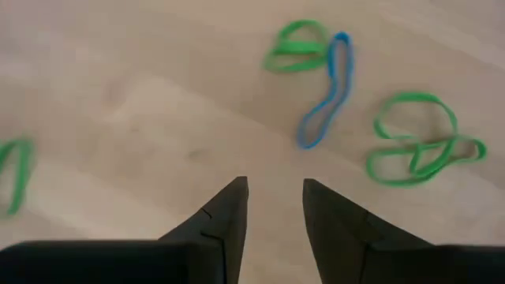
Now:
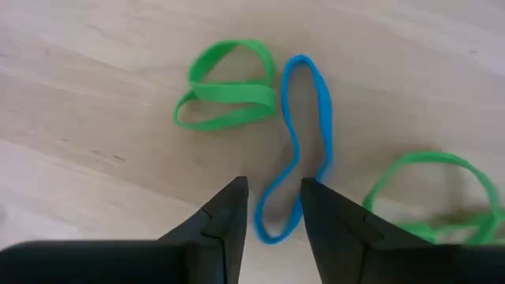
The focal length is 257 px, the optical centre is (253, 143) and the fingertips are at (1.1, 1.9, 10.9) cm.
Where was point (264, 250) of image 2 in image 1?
[300, 155]
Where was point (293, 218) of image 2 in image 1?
[322, 133]
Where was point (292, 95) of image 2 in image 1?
[333, 56]
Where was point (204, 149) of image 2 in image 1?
[279, 85]
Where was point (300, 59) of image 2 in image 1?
[340, 34]
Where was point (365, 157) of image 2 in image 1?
[373, 95]
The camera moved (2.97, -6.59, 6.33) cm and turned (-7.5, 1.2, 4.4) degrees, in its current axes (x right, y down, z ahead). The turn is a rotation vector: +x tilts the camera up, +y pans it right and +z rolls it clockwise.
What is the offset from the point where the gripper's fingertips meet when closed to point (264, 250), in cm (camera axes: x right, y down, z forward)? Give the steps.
Same point in image 1: (300, 155)
Lens distortion: small
Corrected for the turn = (300, 155) rotated by (7.5, -1.2, -4.4) degrees = (294, 118)
Disparity in y = 118 - 250 = -132 px
Pixels from centre = 118 - 143 = -25 px
Depth = (focal length * move down - pixels from centre * move ahead) / disparity = (257 * (-6.59) - (-25) * 6.33) / (-132) = (-1693.63 - (-158.25)) / (-132) = -1535.38 / (-132) = 11.6 cm
Right of the camera = (x - centre x) * depth / focal length = (264 - 253) * 11.6 / 257 = 0.5 cm
Down from the camera = (y - centre y) * depth / focal length = (250 - 143) * 11.6 / 257 = 4.8 cm
Offset = (right, down, depth) - fingertips = (0.5, 4.8, 11.6) - (1.1, 1.9, 10.9) = (-0.6, 2.9, 0.7) cm
Between the fingers? no
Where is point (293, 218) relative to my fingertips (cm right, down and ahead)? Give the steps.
Same point in image 1: (322, 133)
Lens distortion: small
Corrected for the turn = (322, 133) rotated by (7.5, -1.2, -4.4) degrees = (315, 94)
Disparity in y = 94 - 218 = -124 px
Pixels from centre = 94 - 143 = -49 px
Depth = (focal length * move down - pixels from centre * move ahead) / disparity = (257 * (-6.59) - (-49) * 6.33) / (-124) = (-1693.63 - (-310.17)) / (-124) = -1383.46 / (-124) = 11.2 cm
Right of the camera = (x - centre x) * depth / focal length = (293 - 253) * 11.2 / 257 = 1.7 cm
Down from the camera = (y - centre y) * depth / focal length = (218 - 143) * 11.2 / 257 = 3.3 cm
Offset = (right, down, depth) - fingertips = (1.7, 3.3, 11.2) - (1.1, 1.9, 10.9) = (0.6, 1.4, 0.3) cm
Between the fingers? maybe
